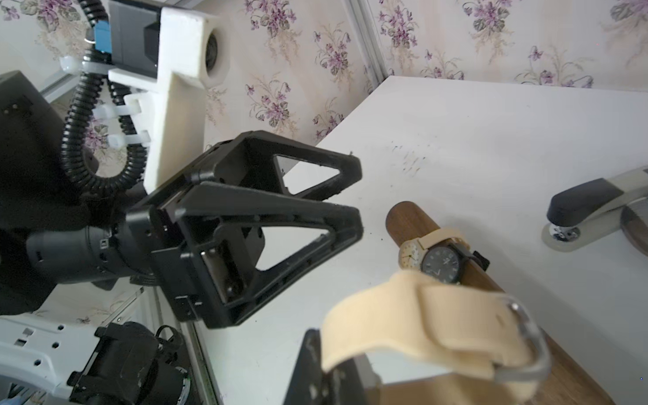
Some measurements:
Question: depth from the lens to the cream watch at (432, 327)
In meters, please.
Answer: 0.071 metres

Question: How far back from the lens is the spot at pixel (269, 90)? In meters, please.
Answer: 0.701 metres

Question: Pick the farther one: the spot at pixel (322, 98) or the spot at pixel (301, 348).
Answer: The spot at pixel (322, 98)

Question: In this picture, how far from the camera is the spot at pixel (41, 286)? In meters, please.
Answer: 0.193 metres

